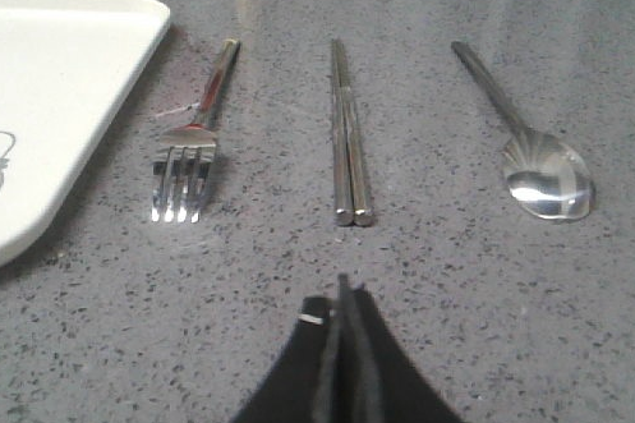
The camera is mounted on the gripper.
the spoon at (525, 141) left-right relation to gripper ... right
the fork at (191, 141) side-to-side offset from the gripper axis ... left: 6 cm
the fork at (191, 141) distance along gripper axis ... 15 cm
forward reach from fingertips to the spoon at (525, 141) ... 18 cm
